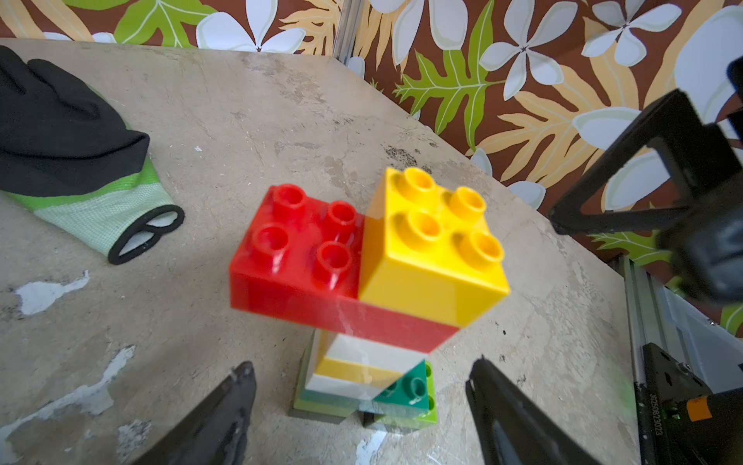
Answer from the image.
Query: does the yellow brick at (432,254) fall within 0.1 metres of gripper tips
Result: Yes.
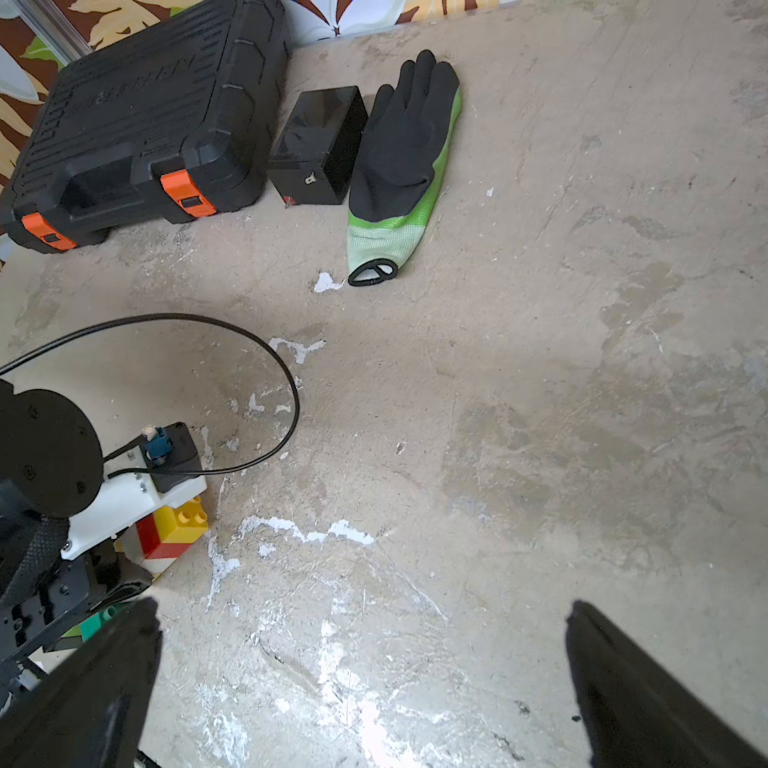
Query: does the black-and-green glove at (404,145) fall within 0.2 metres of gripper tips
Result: No.
